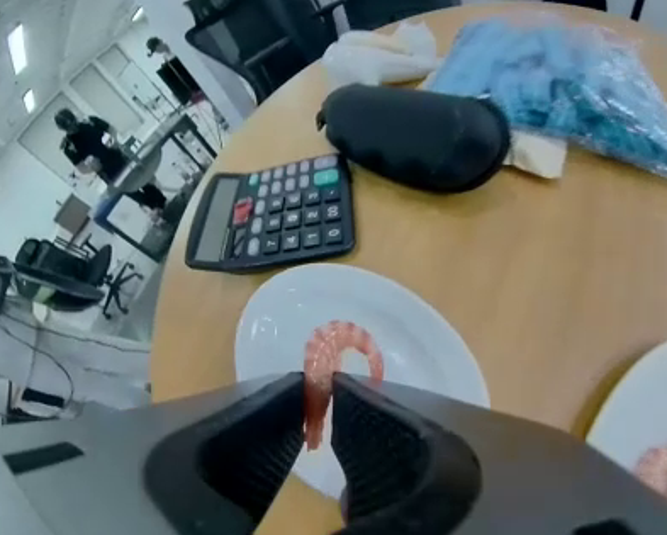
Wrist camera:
Q1. Roughly how much farther back than the spot at pixel 370,167 is the spot at pixel 311,12? I need it in m. No need to be exact. Number only.
A1. 0.93

Q2. Roughly how much farther back than the spot at pixel 394,299 is the spot at pixel 128,124? I need it in m. No need to be exact. Number only.
A2. 3.46

Q3. From the spot at pixel 513,338, how far is the black calculator at 275,213? I need it in m. No need to be exact. Number only.
A3. 0.20

